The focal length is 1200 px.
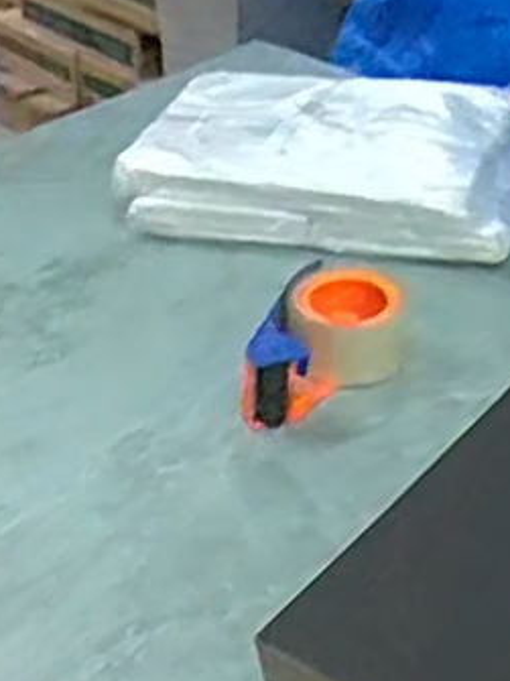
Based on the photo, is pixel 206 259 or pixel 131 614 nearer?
pixel 131 614

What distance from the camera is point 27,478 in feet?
2.809

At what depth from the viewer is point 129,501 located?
32.53 inches

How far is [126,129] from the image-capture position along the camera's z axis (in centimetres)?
132.1

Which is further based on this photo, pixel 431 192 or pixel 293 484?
pixel 431 192

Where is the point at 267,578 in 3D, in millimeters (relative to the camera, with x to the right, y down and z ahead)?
(8, 148, 742)

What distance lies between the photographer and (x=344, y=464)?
0.815 meters

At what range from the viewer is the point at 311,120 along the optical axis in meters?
1.124

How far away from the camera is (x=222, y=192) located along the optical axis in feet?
3.492

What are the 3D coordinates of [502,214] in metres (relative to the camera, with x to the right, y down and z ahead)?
(0.204, -0.103, 1.019)

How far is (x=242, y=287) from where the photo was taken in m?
1.055

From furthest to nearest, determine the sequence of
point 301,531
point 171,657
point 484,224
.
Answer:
point 484,224, point 301,531, point 171,657

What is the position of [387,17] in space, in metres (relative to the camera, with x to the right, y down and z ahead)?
(0.199, -0.489, 1.893)

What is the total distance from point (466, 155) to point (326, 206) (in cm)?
13.2

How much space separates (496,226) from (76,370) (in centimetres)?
36.5

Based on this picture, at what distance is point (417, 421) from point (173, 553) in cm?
19.3

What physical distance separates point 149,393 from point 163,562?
21.0 centimetres

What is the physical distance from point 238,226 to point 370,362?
24.4 centimetres

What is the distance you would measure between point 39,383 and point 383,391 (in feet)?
0.942

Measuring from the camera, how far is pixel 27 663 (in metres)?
0.690

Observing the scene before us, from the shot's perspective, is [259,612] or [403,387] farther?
[403,387]

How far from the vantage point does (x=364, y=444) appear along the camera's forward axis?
823mm

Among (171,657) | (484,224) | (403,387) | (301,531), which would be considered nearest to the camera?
(171,657)
